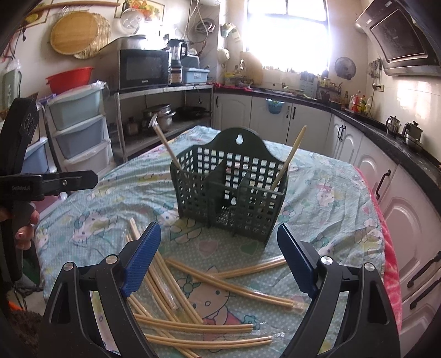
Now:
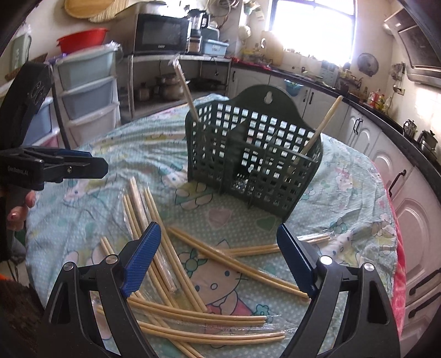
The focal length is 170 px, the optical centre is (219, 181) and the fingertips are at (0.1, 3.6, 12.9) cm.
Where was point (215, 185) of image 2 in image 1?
[203, 220]
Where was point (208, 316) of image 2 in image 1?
[204, 326]
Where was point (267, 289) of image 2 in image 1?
[253, 302]
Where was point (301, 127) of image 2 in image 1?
[272, 161]
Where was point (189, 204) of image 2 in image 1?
[181, 238]
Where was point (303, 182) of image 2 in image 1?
[275, 212]
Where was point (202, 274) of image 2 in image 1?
[197, 294]
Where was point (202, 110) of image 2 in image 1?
[184, 157]
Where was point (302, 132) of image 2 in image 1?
[272, 165]
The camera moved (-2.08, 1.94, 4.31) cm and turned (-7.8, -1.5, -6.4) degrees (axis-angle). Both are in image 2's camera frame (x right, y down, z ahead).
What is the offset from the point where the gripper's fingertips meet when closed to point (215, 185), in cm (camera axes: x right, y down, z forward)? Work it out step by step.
Match in image 1: (203, 220)
Lens distortion: too large to triangulate
Depth ≈ 26.5 cm
Right of the camera = (x - centre x) × depth / focal length = (215 - 219) × 26.5 / 170 = -0.6 cm
Down from the camera = (y - centre y) × depth / focal length = (185 - 181) × 26.5 / 170 = 0.6 cm
From the fingertips = (right, down, depth) - fingertips = (-0.6, 0.6, 26.5) - (0.1, 3.6, 12.9) = (-0.7, -3.0, 13.6) cm
Would the fingertips close on that exact spot? no
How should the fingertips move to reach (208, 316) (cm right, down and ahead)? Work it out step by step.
Match in image 1: (204, 326)
Lens distortion: too large to triangulate
Depth ≈ 12.4 cm
Right of the camera ≈ -1.1 cm
Down from the camera ≈ 13.0 cm
From the fingertips = (right, down, depth) - fingertips = (-1.1, 13.0, 12.4) - (0.1, 3.6, 12.9) = (-1.2, 9.4, -0.5) cm
Would the fingertips close on that exact spot? no
